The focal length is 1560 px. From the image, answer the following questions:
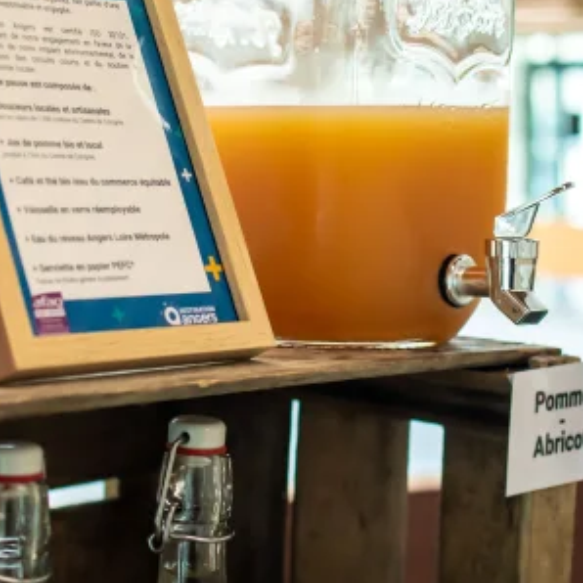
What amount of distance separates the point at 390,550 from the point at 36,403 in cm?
46

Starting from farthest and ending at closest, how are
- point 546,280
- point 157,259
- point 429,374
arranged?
point 546,280 → point 429,374 → point 157,259

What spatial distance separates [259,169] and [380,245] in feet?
0.25

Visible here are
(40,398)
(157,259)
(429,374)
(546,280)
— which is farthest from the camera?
(546,280)

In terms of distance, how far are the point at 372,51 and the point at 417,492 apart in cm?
82

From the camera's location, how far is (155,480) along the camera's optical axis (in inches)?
41.1

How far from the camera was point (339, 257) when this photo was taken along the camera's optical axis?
0.81 metres

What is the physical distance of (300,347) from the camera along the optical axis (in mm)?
828

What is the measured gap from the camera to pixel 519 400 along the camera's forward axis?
2.77 ft

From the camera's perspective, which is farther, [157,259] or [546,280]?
[546,280]

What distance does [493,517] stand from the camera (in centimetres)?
90

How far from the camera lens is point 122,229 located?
732mm

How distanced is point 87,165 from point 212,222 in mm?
78

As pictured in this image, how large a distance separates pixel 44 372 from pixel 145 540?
0.41 metres

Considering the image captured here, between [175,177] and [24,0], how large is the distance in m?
0.11

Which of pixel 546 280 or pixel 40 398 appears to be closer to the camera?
pixel 40 398

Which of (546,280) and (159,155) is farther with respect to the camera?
(546,280)

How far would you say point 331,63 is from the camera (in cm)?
84

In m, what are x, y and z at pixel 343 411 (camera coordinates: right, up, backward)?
(0.03, -0.08, -1.03)

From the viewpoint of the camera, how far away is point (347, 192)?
2.65 ft

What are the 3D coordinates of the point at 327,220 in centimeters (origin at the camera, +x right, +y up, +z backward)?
(2, 4, -81)

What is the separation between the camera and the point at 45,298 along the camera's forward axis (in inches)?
26.6

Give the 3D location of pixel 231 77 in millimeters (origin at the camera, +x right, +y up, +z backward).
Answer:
(-34, 121, -873)
